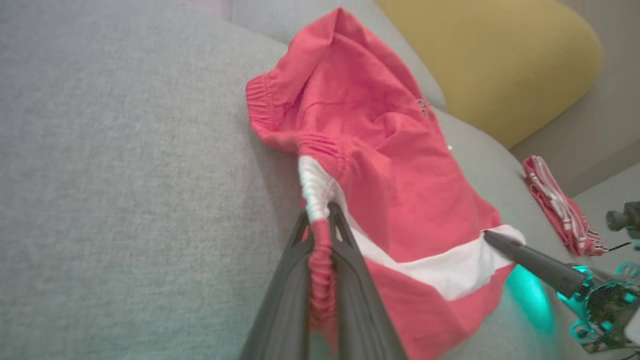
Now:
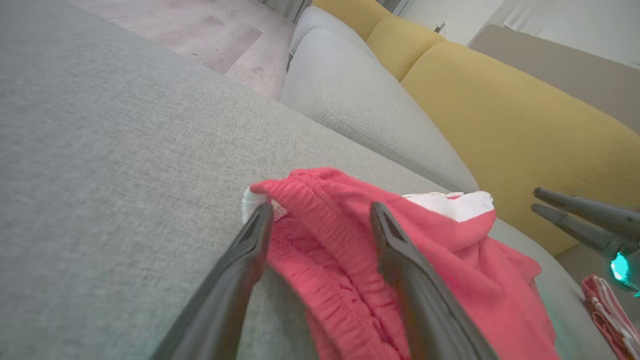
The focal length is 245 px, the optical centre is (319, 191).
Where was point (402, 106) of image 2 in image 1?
[363, 15]
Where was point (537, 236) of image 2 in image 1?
[494, 132]
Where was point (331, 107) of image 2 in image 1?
[289, 24]
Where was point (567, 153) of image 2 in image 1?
[522, 48]
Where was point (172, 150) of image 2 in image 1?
[159, 80]
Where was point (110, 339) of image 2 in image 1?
[171, 208]
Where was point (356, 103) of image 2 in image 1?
[315, 16]
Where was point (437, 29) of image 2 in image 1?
out of view
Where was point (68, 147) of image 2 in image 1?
[76, 88]
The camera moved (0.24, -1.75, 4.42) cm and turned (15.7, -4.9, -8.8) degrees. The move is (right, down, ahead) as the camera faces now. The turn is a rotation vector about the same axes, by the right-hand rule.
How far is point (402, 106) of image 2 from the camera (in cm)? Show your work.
Match in image 1: (363, 15)
Lens distortion: small
Corrected for the turn = (363, 15) rotated by (-15.7, 4.9, 8.8) degrees = (396, 108)
Disparity in x = 396 − 402 = -6 px, too small to triangulate
Estimated depth ≈ 71.0 cm
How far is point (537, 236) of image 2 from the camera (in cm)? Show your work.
Match in image 1: (494, 132)
Lens distortion: too large to triangulate
Estimated depth ≈ 65.4 cm
